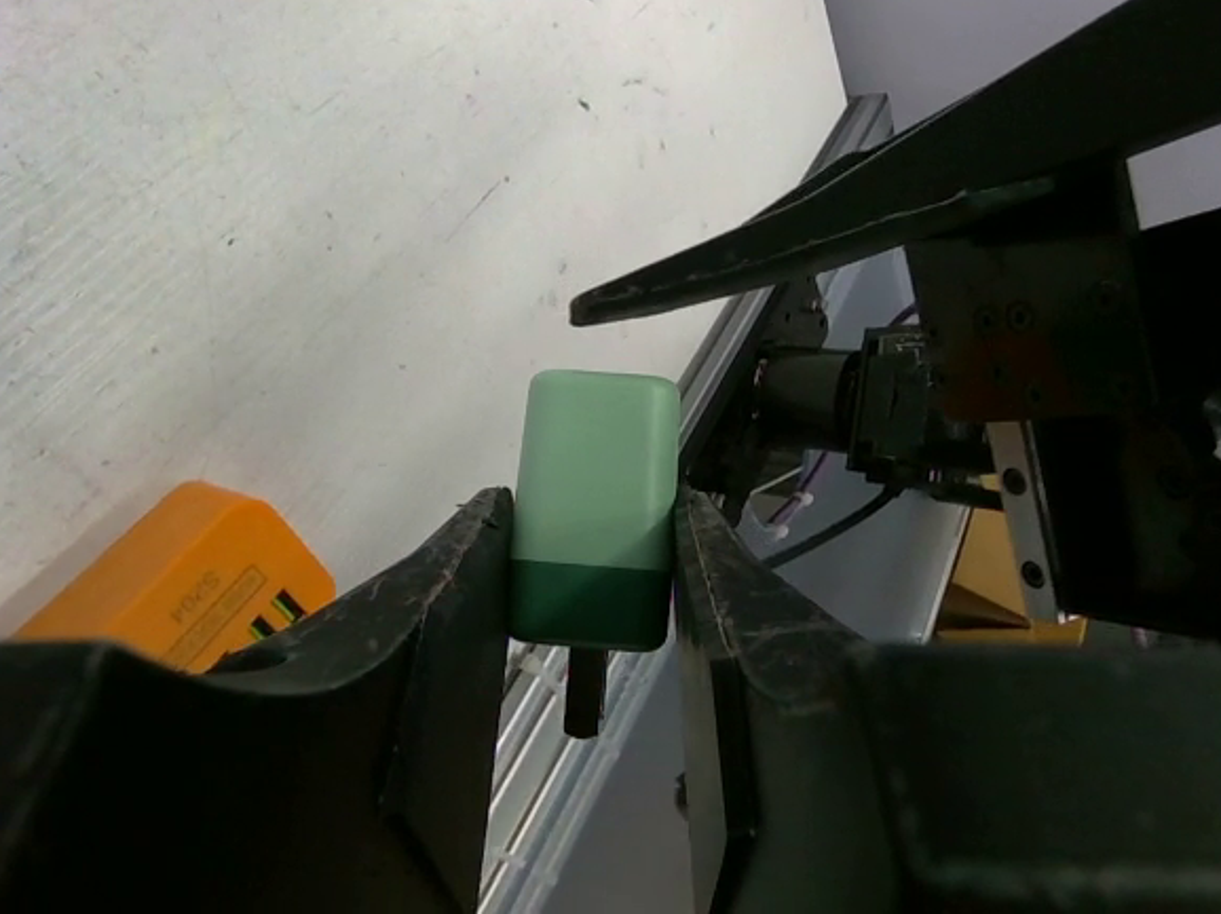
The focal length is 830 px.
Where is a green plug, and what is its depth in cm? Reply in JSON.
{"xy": [600, 433], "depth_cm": 13.5}
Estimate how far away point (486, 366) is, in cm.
33.5
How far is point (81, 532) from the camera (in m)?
0.218
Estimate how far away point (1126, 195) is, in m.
0.134
